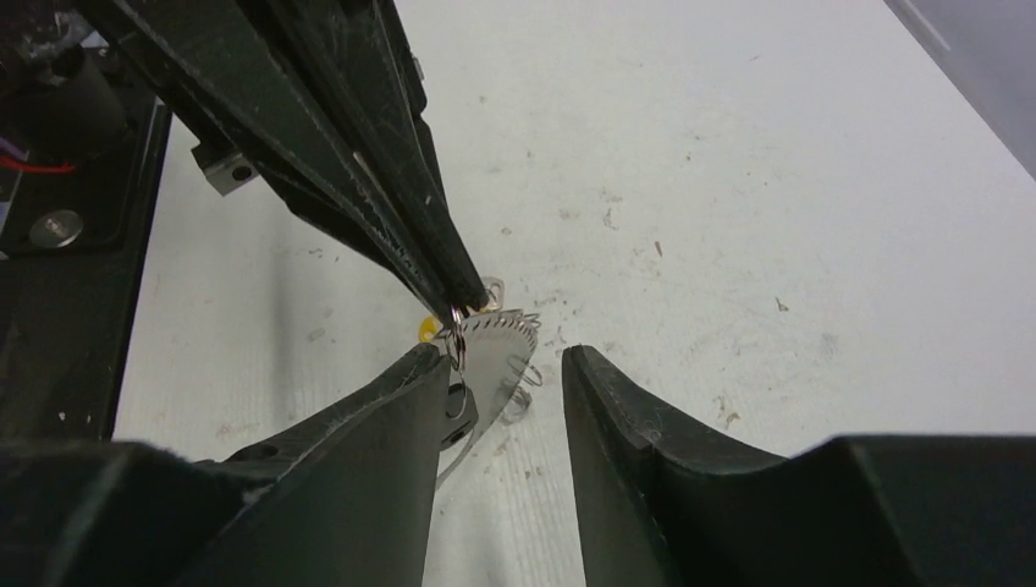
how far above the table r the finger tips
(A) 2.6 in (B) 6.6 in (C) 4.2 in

B

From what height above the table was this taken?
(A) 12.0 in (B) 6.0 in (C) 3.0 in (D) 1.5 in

A

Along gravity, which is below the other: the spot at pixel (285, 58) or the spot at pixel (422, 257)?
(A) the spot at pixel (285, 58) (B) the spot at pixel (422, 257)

B

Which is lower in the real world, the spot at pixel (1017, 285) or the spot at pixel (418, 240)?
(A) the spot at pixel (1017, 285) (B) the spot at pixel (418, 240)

A

